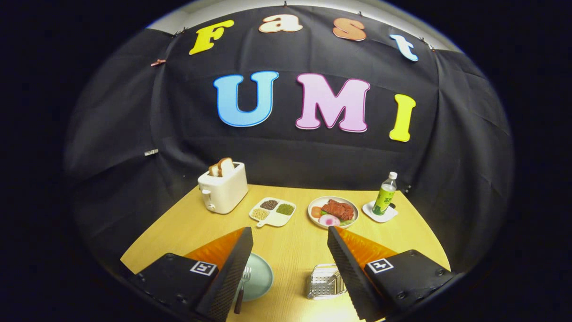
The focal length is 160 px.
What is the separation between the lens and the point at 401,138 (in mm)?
650

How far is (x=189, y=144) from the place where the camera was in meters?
0.80

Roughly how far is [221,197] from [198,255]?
487 millimetres

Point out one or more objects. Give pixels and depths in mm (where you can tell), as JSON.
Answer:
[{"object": "wire cutlery holder", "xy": [323, 282]}, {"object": "white toaster", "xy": [222, 189], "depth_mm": 525}, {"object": "pale green plate", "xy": [261, 276], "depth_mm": 281}, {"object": "green bottle", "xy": [385, 195], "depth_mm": 455}]

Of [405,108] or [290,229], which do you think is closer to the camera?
[290,229]

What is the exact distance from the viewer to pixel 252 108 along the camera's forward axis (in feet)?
2.26

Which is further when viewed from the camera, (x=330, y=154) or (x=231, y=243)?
(x=330, y=154)

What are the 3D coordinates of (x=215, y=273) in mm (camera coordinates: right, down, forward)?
(-41, 72, 58)

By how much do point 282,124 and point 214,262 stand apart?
686mm

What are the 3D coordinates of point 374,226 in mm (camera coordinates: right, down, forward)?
(324, 271, 453)

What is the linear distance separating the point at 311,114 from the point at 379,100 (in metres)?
0.36

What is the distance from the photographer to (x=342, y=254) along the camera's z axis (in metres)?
0.09

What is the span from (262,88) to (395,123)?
2.245 feet

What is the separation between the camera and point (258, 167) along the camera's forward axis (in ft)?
2.62

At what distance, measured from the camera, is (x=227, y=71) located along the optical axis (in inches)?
24.54

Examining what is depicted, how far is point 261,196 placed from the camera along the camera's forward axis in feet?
2.34

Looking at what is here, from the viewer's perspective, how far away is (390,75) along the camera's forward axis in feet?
1.76
